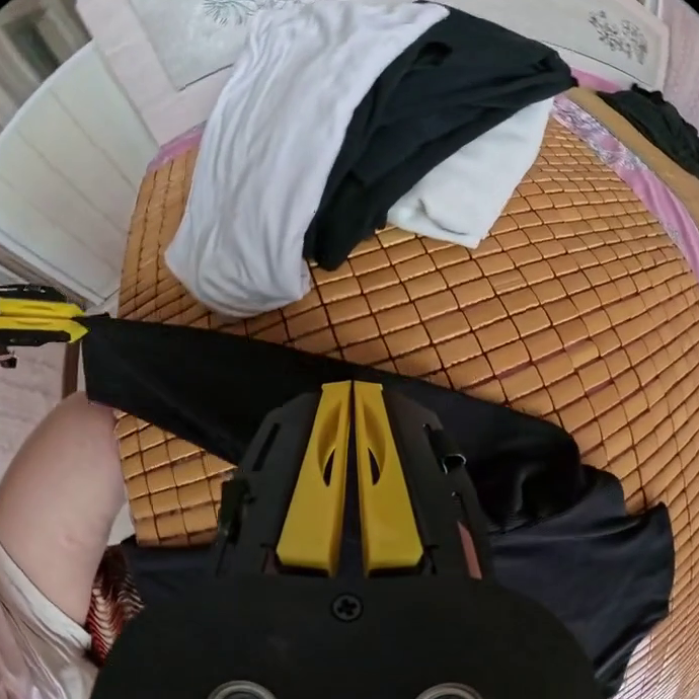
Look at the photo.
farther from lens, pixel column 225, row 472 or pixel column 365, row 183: pixel column 225, row 472
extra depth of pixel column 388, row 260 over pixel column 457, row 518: 0.219 m
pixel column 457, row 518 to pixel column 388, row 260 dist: 0.256 m
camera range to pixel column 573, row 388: 0.211 m
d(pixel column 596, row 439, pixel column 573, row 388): 0.053 m
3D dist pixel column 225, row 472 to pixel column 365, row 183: 0.272 m
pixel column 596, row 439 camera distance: 0.192 m
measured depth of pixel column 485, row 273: 0.260 m
